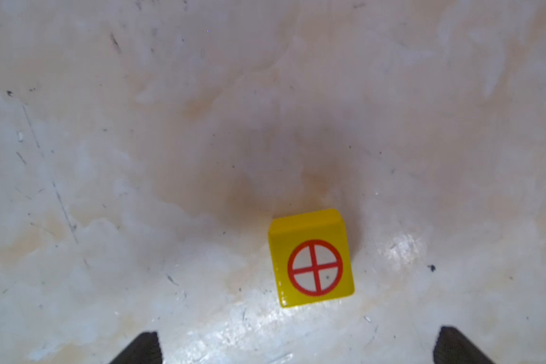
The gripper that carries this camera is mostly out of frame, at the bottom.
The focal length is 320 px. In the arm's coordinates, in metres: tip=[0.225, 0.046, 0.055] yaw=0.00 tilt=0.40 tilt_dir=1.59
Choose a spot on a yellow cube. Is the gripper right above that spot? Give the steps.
Yellow cube: pixel (309, 244)
Spot straight below the gripper: (291, 305)
Error right in the picture ≈ 0.007 m
Error up in the picture ≈ 0.022 m
Picture right, in the arm's axes = (cos(yaw), sin(yaw)) = (cos(0.00), sin(0.00)) = (1.000, 0.000)
Picture up, in the arm's axes = (-sin(yaw), cos(yaw)) = (0.000, 1.000)
Move = error right × picture right + error up × picture up = 0.007 × (1.000, 0.000) + 0.022 × (0.000, 1.000) = (0.007, 0.022) m
New position = tip + move = (0.225, 0.046) + (0.007, 0.022) = (0.232, 0.068) m
Length of the move = √(0.007² + 0.022²) = 0.023 m
Lined up (within 0.02 m)? 0.023 ≥ 0.02, so no
